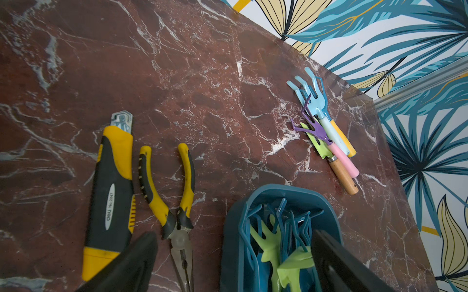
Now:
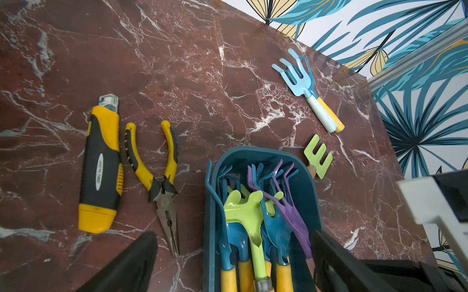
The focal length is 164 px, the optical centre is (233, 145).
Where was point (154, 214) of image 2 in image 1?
[167, 253]
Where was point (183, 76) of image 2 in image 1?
[201, 92]
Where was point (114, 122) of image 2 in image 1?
[128, 145]
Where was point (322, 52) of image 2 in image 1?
[333, 72]
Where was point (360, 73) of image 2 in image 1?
[367, 94]
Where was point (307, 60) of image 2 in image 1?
[322, 80]
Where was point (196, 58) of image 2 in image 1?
[214, 73]
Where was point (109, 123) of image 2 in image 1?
[123, 147]
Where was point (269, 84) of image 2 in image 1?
[285, 103]
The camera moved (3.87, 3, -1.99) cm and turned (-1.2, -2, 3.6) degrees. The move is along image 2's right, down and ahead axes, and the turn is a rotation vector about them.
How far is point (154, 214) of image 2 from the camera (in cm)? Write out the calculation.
In image 1: (167, 253)
Lens distortion: small, but non-square pixels can throw off triangulation
Depth ≈ 20.2 cm
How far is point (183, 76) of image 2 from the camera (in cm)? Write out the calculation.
In image 1: (201, 92)
Lens distortion: small
With the camera's turn undone = (201, 92) rotated by (1.2, 2, -3.6) degrees = (203, 90)
Shift in x = 203 − 183 = 20 px
Pixels from centre = 203 − 233 = -30 px
Depth = (focal length × move right − pixels from centre × move ahead) / shift = (164 × 3.87 − (-30) × (-1.99)) / 20 = (634.68 − 59.7) / 20 = 574.98 / 20 = 28.7 cm
